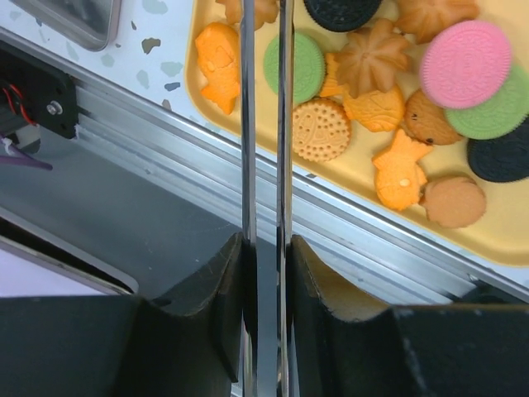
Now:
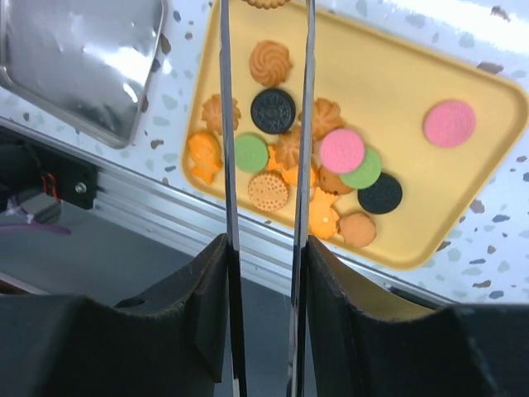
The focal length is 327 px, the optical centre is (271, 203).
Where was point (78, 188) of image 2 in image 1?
[51, 109]
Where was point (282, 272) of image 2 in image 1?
[321, 242]
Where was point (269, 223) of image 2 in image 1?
[312, 178]
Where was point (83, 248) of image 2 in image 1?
[74, 186]
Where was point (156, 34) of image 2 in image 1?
out of view
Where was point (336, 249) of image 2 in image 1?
[411, 224]
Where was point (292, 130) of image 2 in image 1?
[372, 26]
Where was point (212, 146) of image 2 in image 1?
[233, 51]
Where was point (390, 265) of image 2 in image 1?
[489, 255]
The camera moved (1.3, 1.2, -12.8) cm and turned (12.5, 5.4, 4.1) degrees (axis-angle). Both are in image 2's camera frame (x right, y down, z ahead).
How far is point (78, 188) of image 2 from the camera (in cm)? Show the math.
In image 1: (51, 109)
Lens distortion: small
Corrected for the turn = (51, 109) rotated by (-12.5, -5.4, -4.1) degrees = (8, 196)
Disparity in x = 8 - 78 = -70 px
Pixels from centre = 8 - 271 = -263 px
Depth = (focal length × move right - pixels from centre × move ahead) / disparity = (327 × 1.3 - (-263) × (-12.8)) / (-70) = (425.1 - 3366.4) / (-70) = -2941.3 / (-70) = 42.0 cm
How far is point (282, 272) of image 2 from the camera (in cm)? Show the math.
In image 1: (321, 242)
Lens distortion: small
Corrected for the turn = (321, 242) rotated by (-12.5, -5.4, -4.1) degrees = (297, 314)
Disparity in y = 314 - 272 = 42 px
Pixels from centre = 314 - 203 = 111 px
Depth = (focal length × move down - pixels from centre × move ahead) / disparity = (327 × 1.2 - 111 × (-12.8)) / 42 = (392.4 - (-1420.8)) / 42 = 1813.2 / 42 = 43.2 cm
